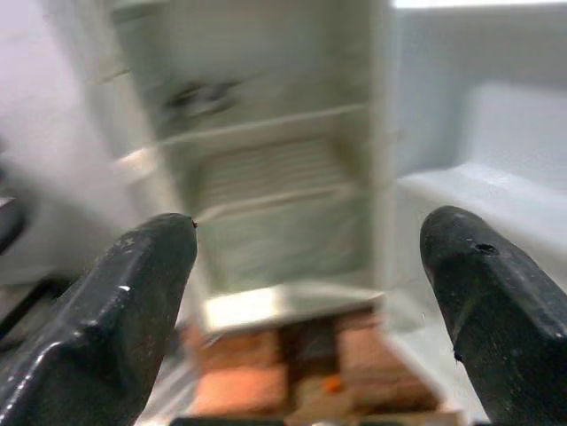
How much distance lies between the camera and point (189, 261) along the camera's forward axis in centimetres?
10.0

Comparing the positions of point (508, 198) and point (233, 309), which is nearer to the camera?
point (508, 198)

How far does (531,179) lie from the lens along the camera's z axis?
385mm

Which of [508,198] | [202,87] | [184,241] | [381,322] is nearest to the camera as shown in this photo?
[184,241]

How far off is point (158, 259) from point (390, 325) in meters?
0.617

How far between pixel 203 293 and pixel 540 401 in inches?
29.17

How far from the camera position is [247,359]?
852mm

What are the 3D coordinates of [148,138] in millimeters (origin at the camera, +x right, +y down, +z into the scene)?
(-211, -116, 554)

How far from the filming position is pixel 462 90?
1.363 ft

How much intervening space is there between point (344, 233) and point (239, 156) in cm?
30.8

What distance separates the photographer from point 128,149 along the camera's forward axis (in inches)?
21.17

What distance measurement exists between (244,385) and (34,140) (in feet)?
2.634

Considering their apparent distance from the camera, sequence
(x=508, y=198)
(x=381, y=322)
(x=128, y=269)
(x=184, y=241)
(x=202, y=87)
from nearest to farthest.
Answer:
(x=128, y=269)
(x=184, y=241)
(x=508, y=198)
(x=381, y=322)
(x=202, y=87)

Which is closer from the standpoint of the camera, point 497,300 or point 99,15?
point 497,300

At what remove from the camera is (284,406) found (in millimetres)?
818

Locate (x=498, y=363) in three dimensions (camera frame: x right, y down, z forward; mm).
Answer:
(40, 28, 67)

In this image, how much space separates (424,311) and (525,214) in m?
0.252

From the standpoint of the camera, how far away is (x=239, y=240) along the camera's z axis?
76.9 cm

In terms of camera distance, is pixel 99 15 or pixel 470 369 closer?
pixel 470 369

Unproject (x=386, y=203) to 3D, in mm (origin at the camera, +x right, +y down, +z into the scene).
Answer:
(140, -14, 497)

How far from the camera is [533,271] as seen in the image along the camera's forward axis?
0.221ft

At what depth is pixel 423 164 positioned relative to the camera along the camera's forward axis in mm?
465

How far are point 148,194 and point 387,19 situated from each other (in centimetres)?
41.9
